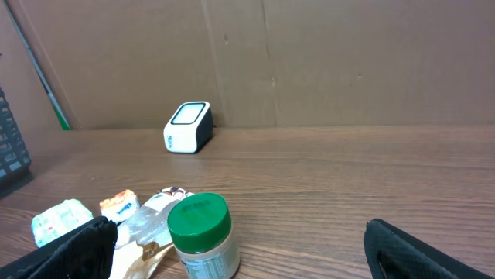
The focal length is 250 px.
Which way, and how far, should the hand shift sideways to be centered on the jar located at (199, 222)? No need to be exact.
0.05 meters to the left to line up with the jar located at (199, 222).
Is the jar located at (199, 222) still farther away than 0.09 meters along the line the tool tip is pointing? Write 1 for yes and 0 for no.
1
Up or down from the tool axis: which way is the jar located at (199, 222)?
In the gripper's own frame, the vertical direction toward the jar located at (199, 222) is down.
